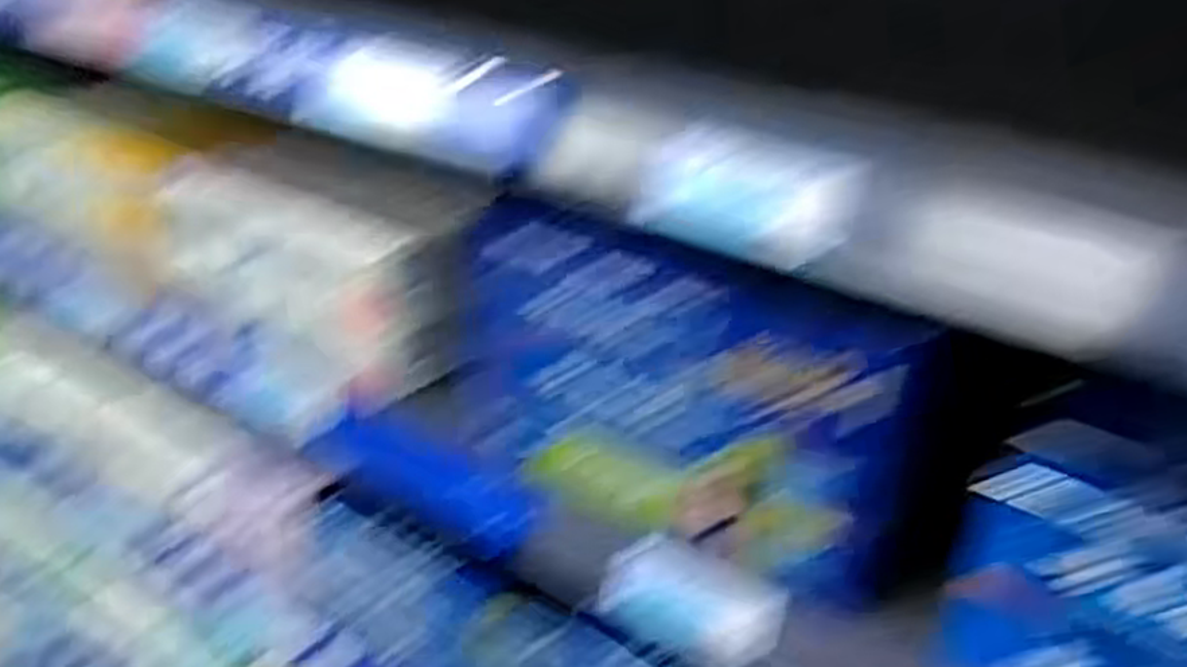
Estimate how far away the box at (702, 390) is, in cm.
53.5
